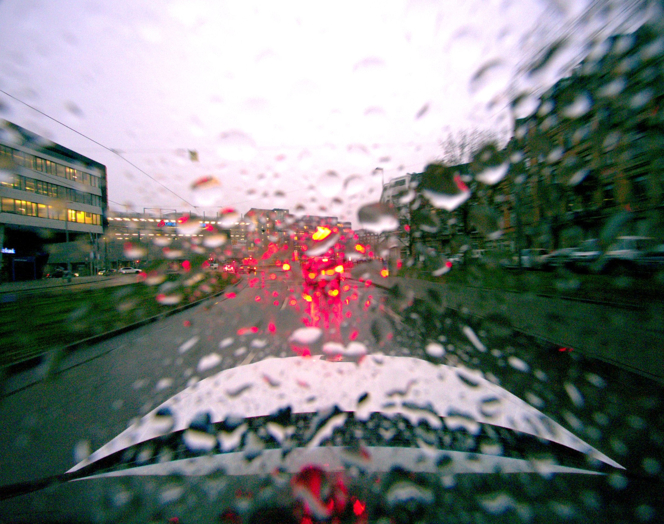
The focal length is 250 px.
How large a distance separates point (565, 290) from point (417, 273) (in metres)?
13.3

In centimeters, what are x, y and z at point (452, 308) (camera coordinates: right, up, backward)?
(346, -140, -742)

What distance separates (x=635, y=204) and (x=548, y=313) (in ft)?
85.2

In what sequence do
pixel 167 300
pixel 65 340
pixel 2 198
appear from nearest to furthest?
1. pixel 65 340
2. pixel 167 300
3. pixel 2 198

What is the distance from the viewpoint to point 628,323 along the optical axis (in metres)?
4.62

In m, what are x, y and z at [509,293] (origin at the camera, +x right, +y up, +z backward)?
(6.01, -1.11, -8.63)

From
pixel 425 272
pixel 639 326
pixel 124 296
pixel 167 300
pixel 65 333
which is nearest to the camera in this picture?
pixel 639 326

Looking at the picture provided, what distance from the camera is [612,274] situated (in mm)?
9875

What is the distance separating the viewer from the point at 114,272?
55.8 metres

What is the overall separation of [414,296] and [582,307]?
5.02 meters

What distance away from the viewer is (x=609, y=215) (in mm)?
23019

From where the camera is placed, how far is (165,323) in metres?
6.45

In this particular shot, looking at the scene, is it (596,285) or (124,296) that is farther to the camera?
(124,296)

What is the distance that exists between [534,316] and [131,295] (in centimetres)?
1673

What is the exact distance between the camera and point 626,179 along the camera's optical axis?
70.4ft

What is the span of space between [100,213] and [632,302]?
68788 mm

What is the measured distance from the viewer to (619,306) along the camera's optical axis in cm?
567

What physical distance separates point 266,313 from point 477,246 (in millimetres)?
48231

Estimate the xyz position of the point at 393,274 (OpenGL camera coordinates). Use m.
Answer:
(4.92, -1.17, -21.63)

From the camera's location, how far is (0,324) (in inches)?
256

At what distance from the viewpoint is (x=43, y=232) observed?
4331 cm

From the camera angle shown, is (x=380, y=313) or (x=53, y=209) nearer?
(x=380, y=313)

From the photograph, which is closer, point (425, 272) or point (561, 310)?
point (561, 310)
